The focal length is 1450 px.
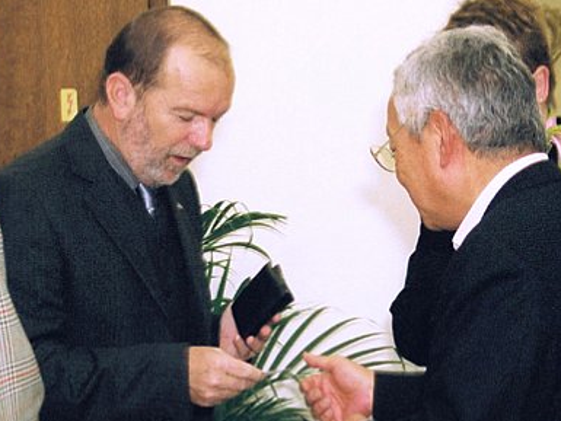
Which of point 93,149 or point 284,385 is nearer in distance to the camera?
point 93,149

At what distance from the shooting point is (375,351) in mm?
3684

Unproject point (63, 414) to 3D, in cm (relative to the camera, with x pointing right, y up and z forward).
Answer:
(-38, -35, 252)

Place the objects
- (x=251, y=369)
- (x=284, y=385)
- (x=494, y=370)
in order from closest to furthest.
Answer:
(x=494, y=370)
(x=251, y=369)
(x=284, y=385)

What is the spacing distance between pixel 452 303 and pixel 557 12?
58.0 inches

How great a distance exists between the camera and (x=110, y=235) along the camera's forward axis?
265cm

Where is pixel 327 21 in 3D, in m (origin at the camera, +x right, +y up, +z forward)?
(0.12, 0.49, 3.77)

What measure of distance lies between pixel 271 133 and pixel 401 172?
1.58m

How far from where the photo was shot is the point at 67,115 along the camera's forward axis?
389cm

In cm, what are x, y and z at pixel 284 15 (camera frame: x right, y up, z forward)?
(1, 51, 379)

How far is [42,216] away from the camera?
261 cm

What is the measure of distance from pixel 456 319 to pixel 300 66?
186 cm

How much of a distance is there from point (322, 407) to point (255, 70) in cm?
152

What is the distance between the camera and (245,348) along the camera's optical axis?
2.78 m

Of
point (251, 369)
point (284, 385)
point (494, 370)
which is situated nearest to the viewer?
point (494, 370)

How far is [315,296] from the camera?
12.5 ft

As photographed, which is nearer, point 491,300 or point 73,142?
point 491,300

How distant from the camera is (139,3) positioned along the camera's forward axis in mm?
3839

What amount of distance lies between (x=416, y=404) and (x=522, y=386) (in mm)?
440

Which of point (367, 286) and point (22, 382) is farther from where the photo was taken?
point (367, 286)

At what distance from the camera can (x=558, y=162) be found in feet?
9.68

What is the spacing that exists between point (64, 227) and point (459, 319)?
0.89 meters

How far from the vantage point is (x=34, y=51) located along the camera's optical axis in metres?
3.89
